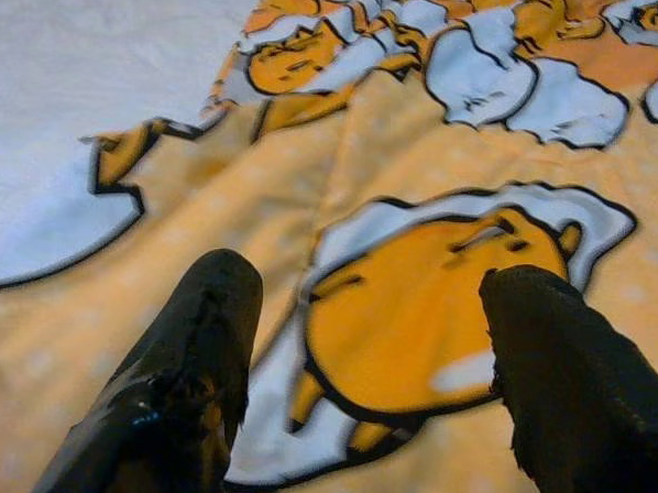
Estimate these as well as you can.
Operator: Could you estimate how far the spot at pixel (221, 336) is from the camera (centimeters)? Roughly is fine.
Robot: 7 cm
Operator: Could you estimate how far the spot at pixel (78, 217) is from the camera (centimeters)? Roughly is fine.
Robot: 26 cm
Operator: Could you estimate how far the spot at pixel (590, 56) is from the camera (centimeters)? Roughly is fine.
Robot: 42 cm
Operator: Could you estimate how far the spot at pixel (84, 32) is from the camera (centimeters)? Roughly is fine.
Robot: 64 cm
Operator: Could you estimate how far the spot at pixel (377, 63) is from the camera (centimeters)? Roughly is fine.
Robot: 37 cm
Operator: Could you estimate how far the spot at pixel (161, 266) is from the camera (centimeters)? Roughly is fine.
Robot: 23 cm
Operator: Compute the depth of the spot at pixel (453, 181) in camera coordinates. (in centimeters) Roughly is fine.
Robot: 29 cm
